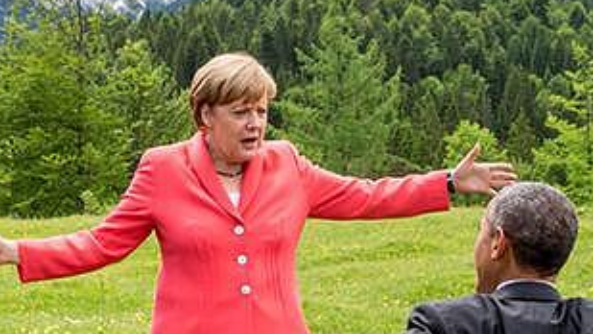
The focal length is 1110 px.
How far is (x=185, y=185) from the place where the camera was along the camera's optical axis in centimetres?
489

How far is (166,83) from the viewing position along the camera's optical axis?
211 feet

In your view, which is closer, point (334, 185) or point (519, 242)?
point (519, 242)

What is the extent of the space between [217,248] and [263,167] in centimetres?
44

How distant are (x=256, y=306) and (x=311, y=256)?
1848 centimetres

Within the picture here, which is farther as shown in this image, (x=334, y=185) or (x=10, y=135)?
(x=10, y=135)

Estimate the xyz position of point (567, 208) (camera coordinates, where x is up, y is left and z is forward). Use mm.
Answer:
(-140, -908, 3676)

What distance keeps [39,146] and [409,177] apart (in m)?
42.3

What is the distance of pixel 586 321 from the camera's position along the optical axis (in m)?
3.28

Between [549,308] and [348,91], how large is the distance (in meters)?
67.7

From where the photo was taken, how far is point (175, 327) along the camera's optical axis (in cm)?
478

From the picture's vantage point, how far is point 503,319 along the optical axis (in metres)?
3.35

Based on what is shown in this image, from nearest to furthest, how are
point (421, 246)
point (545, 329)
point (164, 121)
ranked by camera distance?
point (545, 329)
point (421, 246)
point (164, 121)

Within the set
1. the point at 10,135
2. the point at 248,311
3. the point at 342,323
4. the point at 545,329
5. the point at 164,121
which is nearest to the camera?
the point at 545,329

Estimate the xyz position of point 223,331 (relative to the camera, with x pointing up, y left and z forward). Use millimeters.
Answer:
(-684, 299, 4723)

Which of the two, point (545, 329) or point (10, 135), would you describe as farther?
point (10, 135)

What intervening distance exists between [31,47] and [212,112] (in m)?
45.4

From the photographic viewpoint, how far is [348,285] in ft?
63.1

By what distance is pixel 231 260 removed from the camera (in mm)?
4766

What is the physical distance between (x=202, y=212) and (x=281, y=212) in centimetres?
34

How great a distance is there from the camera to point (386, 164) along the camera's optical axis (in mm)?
76835

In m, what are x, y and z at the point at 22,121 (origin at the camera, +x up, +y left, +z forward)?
(1.84, 11.10, 47.30)

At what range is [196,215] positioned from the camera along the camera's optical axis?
15.8 ft
